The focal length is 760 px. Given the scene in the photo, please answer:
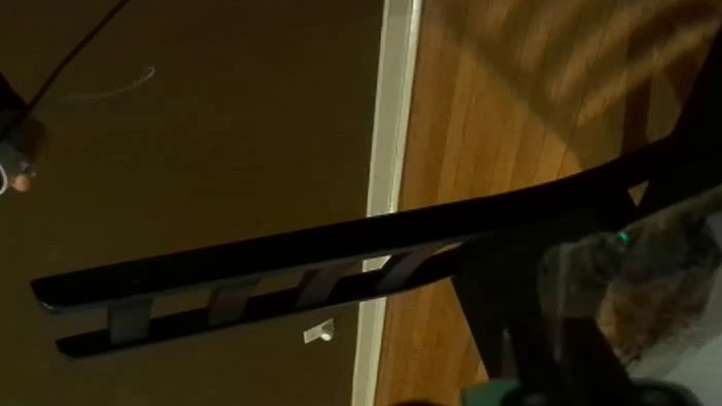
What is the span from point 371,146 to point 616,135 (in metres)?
0.961

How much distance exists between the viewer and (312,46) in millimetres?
2117

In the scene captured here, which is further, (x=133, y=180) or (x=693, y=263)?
(x=133, y=180)

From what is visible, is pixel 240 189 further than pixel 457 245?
Yes

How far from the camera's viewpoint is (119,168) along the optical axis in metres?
2.042

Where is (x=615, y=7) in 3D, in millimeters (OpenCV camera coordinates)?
(505, -386, 1505)

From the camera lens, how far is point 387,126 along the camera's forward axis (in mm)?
2393

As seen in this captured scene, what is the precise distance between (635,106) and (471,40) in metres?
0.550

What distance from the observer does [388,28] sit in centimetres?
217.6

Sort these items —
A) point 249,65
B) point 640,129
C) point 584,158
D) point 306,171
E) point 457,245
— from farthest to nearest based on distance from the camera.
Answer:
point 306,171 → point 249,65 → point 584,158 → point 640,129 → point 457,245

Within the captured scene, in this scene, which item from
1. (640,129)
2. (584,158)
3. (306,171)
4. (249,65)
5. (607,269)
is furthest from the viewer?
(306,171)

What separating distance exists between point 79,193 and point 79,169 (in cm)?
7.0

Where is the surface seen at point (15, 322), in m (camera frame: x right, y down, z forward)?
(-0.950, 0.333, 2.149)

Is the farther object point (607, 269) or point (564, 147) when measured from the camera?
point (564, 147)

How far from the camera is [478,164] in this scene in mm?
2104

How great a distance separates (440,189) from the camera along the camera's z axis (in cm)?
234.5

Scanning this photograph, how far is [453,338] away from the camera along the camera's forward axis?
2609 mm

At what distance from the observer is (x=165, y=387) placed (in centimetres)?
259.1

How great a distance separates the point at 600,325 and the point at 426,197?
228.6 cm

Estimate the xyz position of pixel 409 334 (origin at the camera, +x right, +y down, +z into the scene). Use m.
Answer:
(0.192, 0.518, 2.938)

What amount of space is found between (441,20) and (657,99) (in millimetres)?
736

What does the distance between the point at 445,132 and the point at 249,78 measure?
56.8 cm

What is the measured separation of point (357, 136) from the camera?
237.3cm
